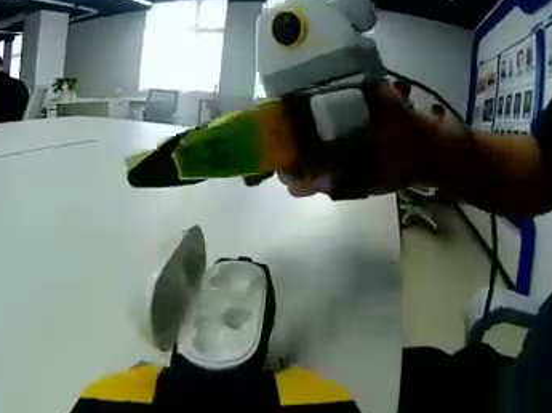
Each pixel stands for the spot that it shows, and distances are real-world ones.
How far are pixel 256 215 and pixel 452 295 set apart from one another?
1.870m

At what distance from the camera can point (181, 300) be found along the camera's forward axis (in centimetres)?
10.5

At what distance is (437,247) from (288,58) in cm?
267.0

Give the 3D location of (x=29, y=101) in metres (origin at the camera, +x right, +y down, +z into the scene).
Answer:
(-1.668, -0.746, 1.793)

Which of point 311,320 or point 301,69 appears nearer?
point 311,320

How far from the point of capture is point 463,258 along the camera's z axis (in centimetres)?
232.8

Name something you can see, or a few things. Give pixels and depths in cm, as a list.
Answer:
- open white plastic earbud case (212, 312): 10.2 cm
- bench (64, 220): 23.4 cm

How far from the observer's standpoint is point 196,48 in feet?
16.378

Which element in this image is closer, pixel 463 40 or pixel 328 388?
pixel 328 388

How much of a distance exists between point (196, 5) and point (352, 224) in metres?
5.757

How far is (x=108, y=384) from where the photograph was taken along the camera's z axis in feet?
0.257

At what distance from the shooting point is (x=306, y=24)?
188 millimetres

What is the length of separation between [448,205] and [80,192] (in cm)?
431.4

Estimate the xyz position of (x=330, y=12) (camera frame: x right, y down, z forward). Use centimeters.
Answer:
(3.9, -12.0, 18.5)

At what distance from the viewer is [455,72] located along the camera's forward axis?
12.811 ft

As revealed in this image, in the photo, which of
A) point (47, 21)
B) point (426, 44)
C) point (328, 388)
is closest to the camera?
point (328, 388)

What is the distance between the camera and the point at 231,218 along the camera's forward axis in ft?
0.984

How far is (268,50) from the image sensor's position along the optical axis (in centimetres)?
20.9
